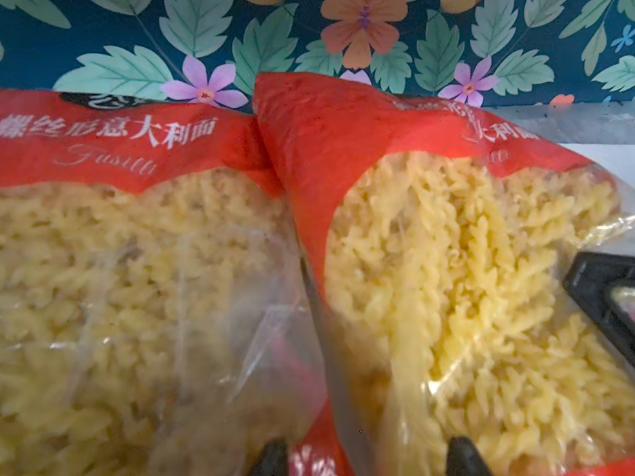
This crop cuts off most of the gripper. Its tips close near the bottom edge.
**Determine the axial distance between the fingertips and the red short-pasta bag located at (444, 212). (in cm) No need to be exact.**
6cm

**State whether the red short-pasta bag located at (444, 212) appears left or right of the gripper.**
right

